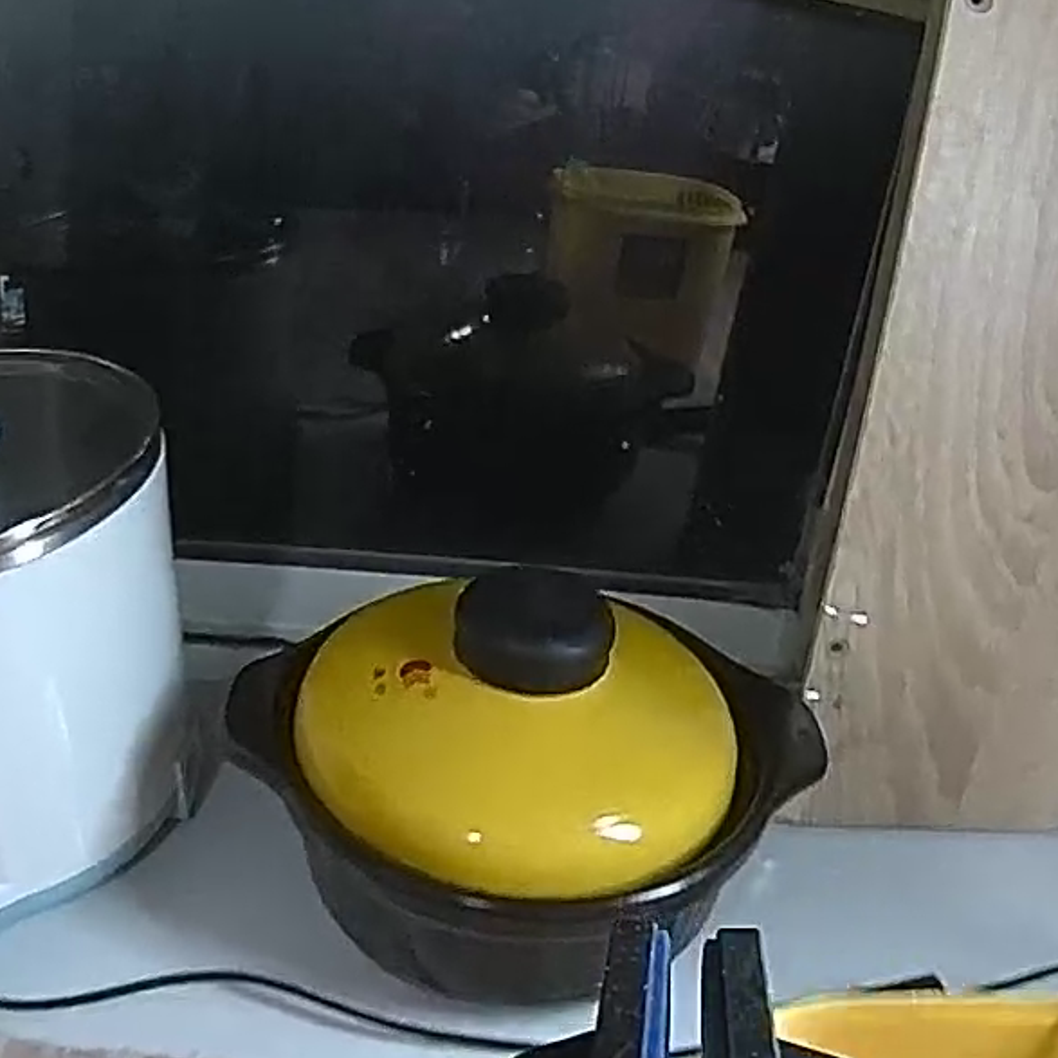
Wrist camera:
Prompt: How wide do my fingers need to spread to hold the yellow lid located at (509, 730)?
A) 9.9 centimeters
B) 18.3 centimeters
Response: A

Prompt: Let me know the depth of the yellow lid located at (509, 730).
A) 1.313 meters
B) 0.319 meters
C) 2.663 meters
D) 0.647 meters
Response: B

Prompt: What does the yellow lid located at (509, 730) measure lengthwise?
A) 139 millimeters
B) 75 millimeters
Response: A

